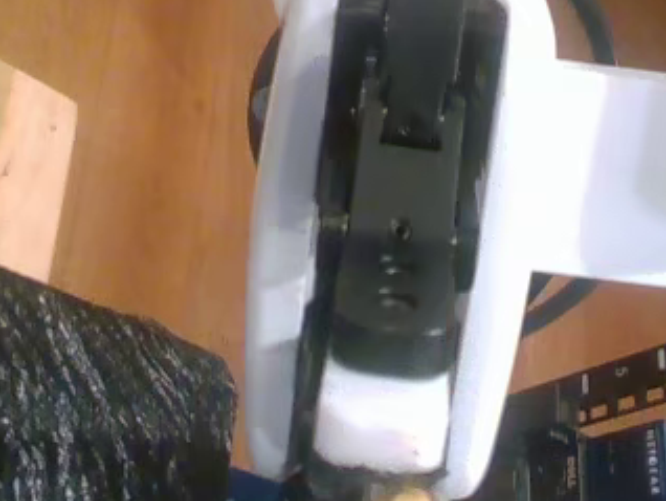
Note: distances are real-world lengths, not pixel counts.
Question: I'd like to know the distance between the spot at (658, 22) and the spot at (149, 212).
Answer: approximately 211 cm

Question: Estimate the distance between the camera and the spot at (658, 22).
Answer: approximately 357 cm

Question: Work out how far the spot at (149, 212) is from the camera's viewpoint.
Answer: approximately 193 cm

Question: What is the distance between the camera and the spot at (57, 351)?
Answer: approximately 63 cm

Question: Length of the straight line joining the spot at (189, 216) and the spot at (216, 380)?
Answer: approximately 130 cm

